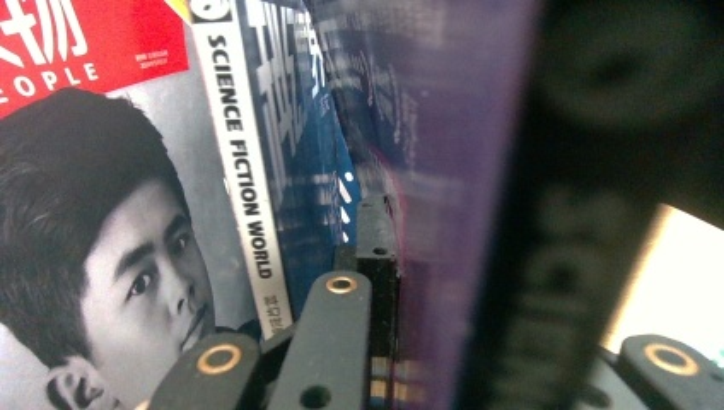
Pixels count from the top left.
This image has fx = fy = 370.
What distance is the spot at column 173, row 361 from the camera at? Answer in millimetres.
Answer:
The camera is 169 mm from the spot at column 173, row 361.
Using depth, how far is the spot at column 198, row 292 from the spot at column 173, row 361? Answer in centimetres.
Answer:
approx 3.8 cm
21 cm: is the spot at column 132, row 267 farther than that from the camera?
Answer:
No
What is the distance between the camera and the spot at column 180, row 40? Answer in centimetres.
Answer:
About 18.7 cm from the camera.
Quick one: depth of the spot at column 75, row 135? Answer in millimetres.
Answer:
Approximately 134 mm.
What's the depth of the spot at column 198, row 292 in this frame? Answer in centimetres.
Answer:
Depth: 19.9 cm.
